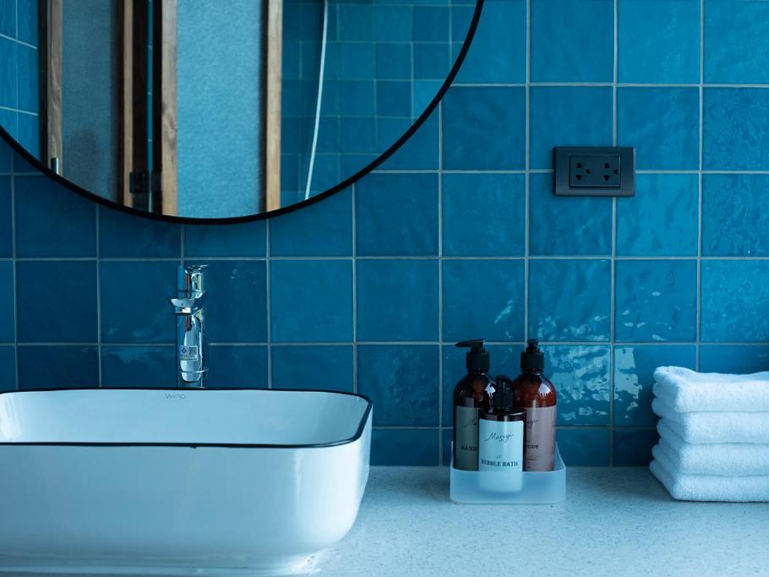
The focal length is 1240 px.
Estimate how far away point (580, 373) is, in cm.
184.8
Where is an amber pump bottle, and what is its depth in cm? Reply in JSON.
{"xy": [537, 409], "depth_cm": 169.1}
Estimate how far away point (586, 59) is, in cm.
182.5
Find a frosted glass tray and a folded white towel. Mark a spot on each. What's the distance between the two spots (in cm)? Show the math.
Frosted glass tray: pixel (509, 485), depth ≈ 166.4 cm
Folded white towel: pixel (749, 427), depth ≈ 167.8 cm
Gap in the image plane ≈ 33.6 cm
Depth gap = 167.8 − 166.4 = 1.4 cm
Straight-line distance = √(gap in the image plane² + depth gap²) = √(33.6² + 1.4²) = 33.6 cm
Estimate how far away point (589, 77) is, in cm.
182.5
